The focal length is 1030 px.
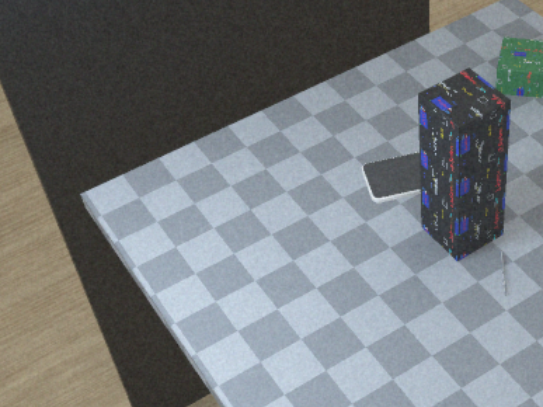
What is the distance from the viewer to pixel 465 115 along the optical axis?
42.66 inches

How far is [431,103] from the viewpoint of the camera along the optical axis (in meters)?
1.104

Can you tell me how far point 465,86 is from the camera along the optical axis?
1117 millimetres

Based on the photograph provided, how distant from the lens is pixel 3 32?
4.836 feet

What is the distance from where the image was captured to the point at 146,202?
4.481ft

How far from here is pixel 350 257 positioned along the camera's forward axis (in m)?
1.256

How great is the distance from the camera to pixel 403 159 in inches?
53.23

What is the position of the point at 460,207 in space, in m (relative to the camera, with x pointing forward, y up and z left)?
(1.162, -0.004, -0.217)

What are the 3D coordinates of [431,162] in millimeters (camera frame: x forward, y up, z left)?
(1167, 48, -183)

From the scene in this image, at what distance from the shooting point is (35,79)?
1.545 meters

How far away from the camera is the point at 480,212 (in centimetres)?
119.1

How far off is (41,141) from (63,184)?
3.92 inches

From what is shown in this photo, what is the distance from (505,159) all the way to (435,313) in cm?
19.7

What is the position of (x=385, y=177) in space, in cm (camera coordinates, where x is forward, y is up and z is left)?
(133.2, 3.4, -14.8)

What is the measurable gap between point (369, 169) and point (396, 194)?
0.194 feet
